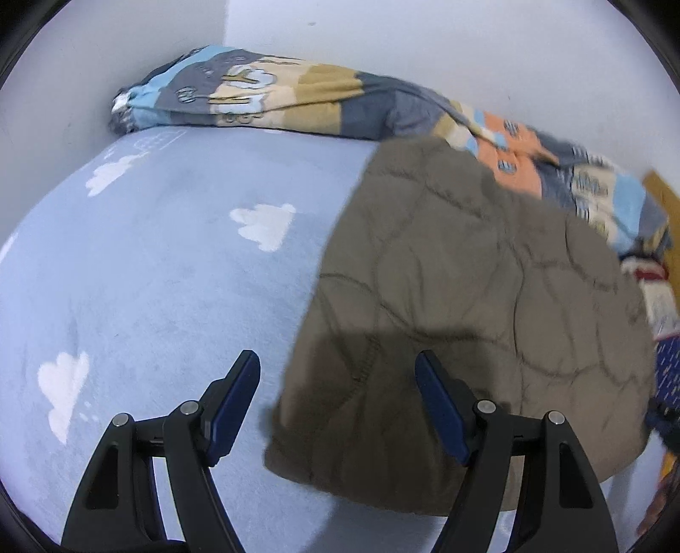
Input: How far apart are the light-blue cloud-print bedsheet seen at <148, 277> and the spot at <254, 236> in real space, point to point in centimeters? Answer in JSON.
Output: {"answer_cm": 12.5}
Input: Locate the patchwork blanket and estimate the distance from the camera (centimeters). Answer in JSON.
Output: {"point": [297, 98], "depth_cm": 40.4}
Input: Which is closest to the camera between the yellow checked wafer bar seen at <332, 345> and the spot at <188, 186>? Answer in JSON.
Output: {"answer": null}
